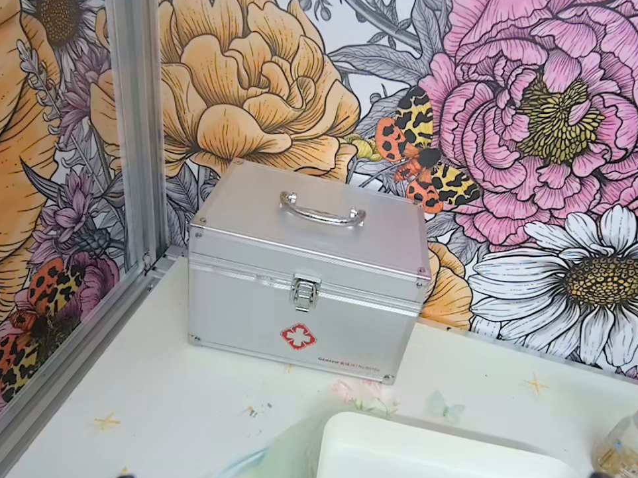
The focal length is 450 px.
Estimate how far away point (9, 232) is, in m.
0.42
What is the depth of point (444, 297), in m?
0.66
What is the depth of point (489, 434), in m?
0.53
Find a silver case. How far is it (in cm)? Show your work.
Pixel: (263, 250)
Edges: (189, 245), (426, 295)
Size in the image = √((426 − 189)² + (295 − 245)²) = 242 px
Real size ≈ 24.9 cm
Distance = focal length × real size ÷ size in the image = 450 × 24.9 ÷ 242 = 46.3 cm
